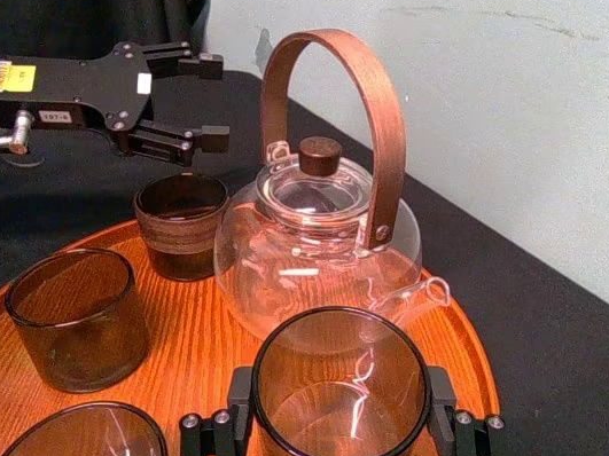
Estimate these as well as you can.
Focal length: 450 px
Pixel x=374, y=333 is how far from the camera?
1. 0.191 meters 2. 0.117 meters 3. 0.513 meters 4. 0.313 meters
1.
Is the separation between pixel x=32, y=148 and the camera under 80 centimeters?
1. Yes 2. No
1.
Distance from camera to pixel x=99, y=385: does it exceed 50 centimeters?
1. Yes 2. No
2.
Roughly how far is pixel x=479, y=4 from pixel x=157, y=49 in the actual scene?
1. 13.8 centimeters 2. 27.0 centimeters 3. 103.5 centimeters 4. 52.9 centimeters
2.
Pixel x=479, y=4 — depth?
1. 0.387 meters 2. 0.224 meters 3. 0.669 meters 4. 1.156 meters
1.
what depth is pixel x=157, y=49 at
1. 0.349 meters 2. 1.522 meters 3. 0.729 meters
1.
